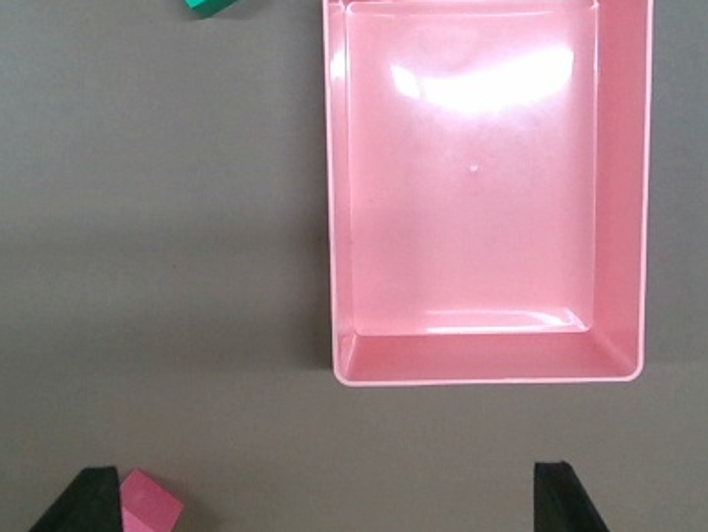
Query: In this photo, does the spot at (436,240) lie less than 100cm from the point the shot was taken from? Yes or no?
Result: Yes
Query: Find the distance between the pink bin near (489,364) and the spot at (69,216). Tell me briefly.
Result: Between the pink bin near (489,364) and the spot at (69,216), the distance is 39.6cm.
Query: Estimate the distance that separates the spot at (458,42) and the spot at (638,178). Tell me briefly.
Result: The distance of the spot at (458,42) from the spot at (638,178) is about 19.1cm.
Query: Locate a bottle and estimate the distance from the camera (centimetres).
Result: No bottle in view, so I can't say.
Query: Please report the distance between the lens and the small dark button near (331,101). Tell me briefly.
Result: I'd need a view that shows the small dark button, and this one doesn't.
